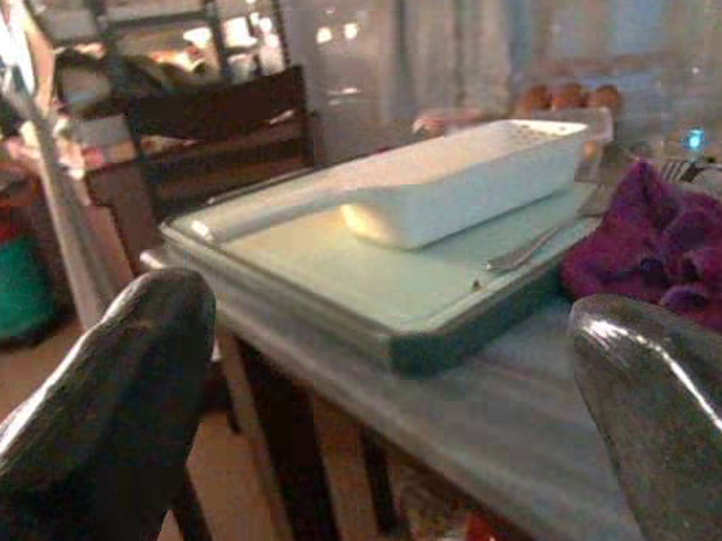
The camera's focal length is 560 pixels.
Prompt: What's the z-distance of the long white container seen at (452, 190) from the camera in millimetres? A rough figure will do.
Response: 377 millimetres

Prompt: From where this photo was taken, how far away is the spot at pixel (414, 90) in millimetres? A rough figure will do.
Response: 1065 millimetres

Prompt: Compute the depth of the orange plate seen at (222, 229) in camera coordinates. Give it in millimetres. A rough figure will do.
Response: not visible

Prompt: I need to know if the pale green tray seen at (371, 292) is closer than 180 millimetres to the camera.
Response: nope

